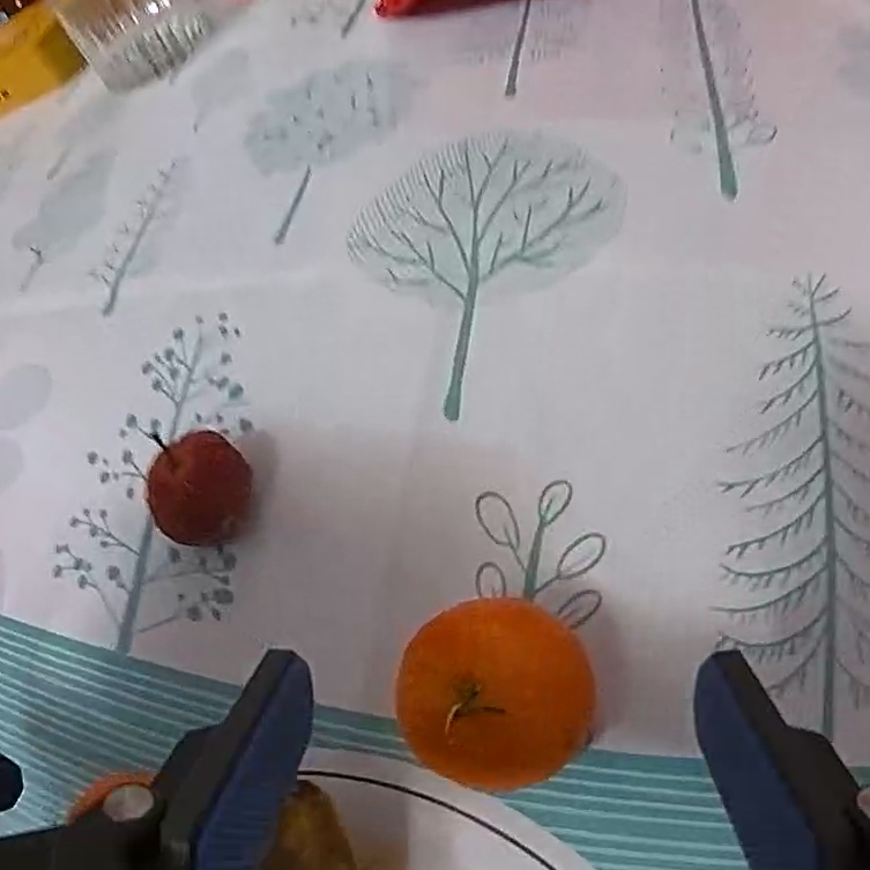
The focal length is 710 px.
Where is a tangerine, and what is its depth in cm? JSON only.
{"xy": [497, 689], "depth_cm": 13.9}
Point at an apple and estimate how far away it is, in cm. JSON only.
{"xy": [201, 480], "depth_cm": 19.0}
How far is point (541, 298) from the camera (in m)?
0.22
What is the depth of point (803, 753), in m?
0.09
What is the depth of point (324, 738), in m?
0.18
